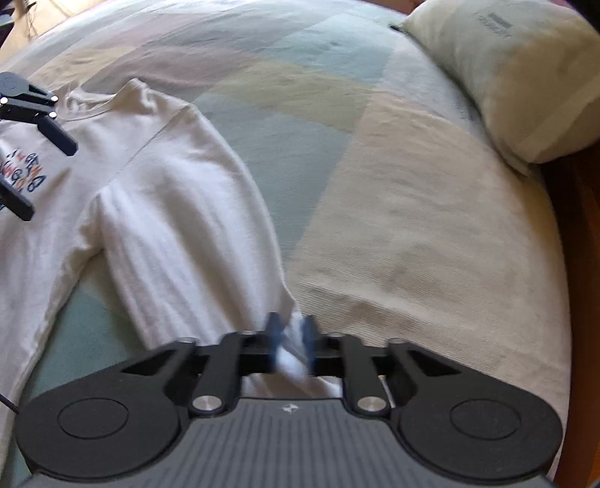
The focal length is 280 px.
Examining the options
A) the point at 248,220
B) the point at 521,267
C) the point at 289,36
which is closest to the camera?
the point at 248,220

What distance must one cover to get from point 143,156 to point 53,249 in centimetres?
10.5

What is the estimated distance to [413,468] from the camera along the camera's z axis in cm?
3.6

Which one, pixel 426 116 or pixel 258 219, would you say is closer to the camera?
pixel 258 219

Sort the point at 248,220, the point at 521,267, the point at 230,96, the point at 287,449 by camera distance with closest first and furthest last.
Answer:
the point at 287,449
the point at 248,220
the point at 521,267
the point at 230,96

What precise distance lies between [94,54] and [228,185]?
0.494m

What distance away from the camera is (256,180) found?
20.8 centimetres

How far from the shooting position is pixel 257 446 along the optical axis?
0.144ft

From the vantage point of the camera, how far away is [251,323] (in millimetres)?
138

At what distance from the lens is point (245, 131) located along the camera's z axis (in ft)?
0.771

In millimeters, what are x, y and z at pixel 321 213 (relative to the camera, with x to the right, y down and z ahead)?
(22, -31, 200)

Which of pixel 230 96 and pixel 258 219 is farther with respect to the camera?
pixel 230 96

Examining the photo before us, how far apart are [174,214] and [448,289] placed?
0.198 meters

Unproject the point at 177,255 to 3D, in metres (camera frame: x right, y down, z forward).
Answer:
(-0.065, -0.001, 0.152)

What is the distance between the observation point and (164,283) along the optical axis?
142 millimetres

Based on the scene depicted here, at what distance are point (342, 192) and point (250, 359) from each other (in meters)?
0.162

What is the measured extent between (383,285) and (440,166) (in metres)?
0.158

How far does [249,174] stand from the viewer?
0.194 m

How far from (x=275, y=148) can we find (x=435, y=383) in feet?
0.709

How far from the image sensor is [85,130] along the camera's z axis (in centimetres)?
21.7

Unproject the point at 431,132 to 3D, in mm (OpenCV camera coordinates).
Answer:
(164, -144, 273)

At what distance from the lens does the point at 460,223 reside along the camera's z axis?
8.48 inches
